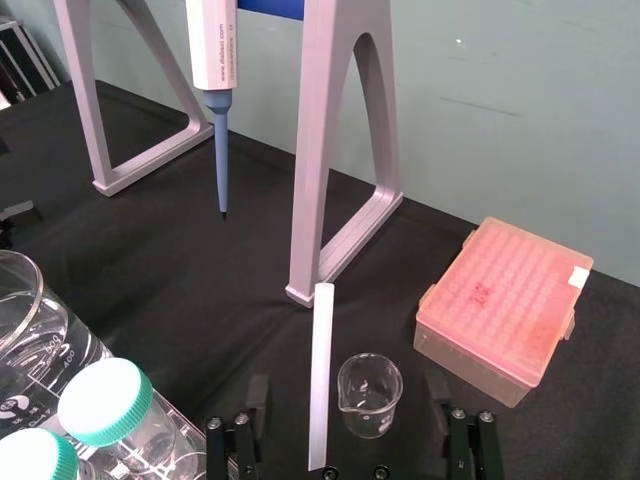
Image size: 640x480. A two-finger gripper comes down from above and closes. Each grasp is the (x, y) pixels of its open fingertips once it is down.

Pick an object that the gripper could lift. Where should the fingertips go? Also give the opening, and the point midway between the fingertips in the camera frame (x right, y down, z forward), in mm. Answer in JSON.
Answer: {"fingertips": [[322, 393], [415, 405]], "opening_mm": 60, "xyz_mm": [29, 100, 256]}

